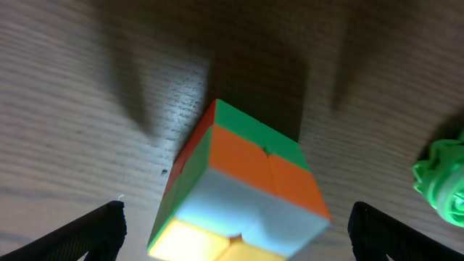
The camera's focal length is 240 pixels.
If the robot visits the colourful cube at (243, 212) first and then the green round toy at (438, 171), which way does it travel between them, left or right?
right
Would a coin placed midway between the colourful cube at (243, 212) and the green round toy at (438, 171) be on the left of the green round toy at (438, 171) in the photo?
yes
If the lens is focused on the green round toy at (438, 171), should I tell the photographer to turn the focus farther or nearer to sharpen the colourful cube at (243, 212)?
nearer
